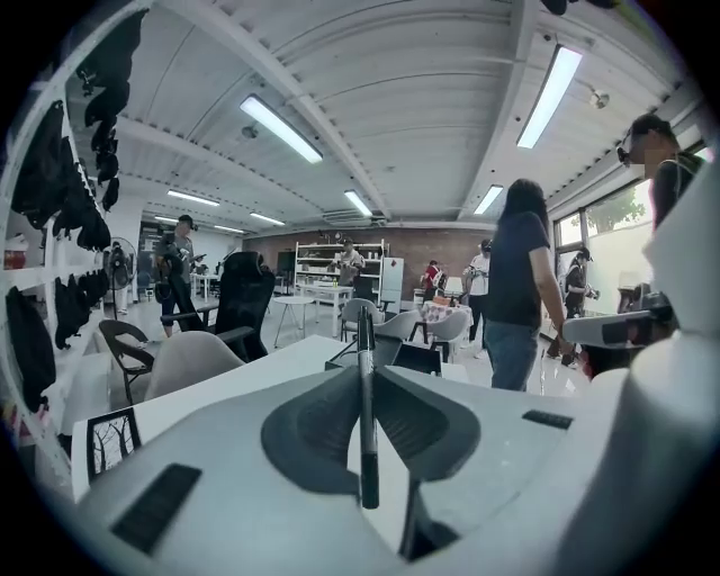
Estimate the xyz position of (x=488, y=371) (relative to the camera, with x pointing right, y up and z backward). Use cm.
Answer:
(150.2, -104.6, -158.6)

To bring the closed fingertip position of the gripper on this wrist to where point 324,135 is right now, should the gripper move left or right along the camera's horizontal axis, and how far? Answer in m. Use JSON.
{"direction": "left", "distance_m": 0.447}

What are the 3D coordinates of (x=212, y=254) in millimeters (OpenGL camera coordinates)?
(-4645, 892, -4218)

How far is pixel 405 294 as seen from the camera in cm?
454.3

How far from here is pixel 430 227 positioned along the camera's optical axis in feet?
14.086

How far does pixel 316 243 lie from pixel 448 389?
501.7 centimetres

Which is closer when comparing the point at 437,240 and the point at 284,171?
the point at 284,171

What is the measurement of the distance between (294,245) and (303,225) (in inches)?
26.40

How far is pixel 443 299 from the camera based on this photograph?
1.999 m

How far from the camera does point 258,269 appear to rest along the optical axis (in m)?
0.942

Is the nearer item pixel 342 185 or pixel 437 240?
pixel 342 185

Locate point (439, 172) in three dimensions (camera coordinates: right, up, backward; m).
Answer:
(1.303, 1.861, -2.395)

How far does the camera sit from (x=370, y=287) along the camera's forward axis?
269.4 centimetres

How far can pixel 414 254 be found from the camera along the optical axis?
4451 millimetres

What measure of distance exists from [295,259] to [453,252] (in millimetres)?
4447

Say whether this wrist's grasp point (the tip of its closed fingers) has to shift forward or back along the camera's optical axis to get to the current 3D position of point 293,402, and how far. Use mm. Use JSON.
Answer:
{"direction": "back", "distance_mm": 46}

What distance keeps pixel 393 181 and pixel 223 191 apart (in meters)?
3.751

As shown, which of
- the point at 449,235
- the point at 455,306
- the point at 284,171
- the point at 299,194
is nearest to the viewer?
the point at 455,306

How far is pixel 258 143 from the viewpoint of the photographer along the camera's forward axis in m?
1.769

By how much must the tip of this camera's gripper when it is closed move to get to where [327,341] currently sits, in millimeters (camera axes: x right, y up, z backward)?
(-143, -180, -543)

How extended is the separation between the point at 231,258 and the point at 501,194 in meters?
4.273

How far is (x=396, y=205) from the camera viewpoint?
156.06 inches

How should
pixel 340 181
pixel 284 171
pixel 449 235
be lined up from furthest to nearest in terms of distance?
1. pixel 449 235
2. pixel 340 181
3. pixel 284 171

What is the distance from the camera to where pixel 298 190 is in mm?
3378

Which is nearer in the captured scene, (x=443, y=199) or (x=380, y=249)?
(x=443, y=199)

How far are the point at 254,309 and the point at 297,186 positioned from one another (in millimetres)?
3253

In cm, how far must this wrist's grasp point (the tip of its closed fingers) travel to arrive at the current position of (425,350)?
45.7
